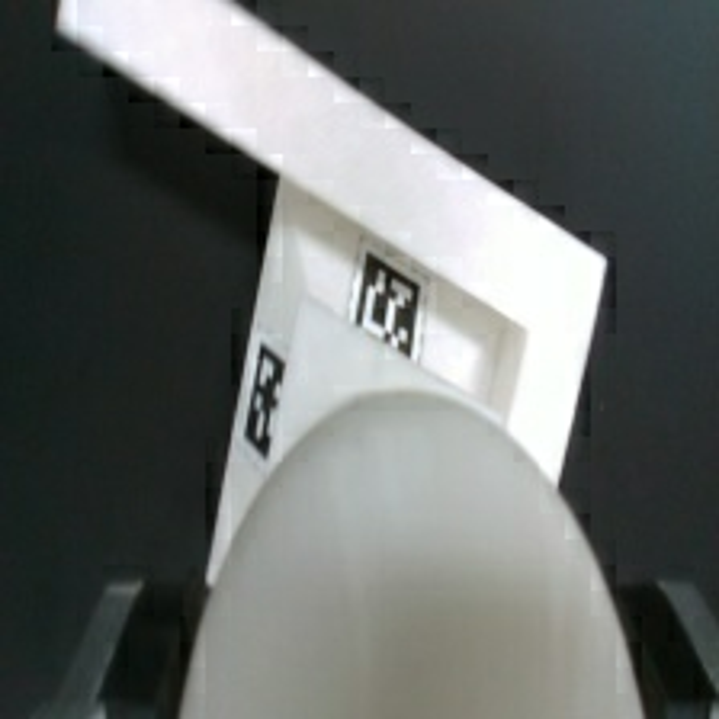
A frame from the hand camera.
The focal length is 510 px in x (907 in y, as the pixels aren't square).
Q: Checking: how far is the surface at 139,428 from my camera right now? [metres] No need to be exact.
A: 0.19 m.
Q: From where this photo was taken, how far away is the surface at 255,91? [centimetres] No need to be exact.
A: 15 cm.
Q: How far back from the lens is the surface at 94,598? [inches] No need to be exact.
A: 8 in.
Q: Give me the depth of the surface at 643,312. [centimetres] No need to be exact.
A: 20 cm.
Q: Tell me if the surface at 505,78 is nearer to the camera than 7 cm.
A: No.
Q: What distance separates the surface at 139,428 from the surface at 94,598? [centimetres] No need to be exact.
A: 4 cm.
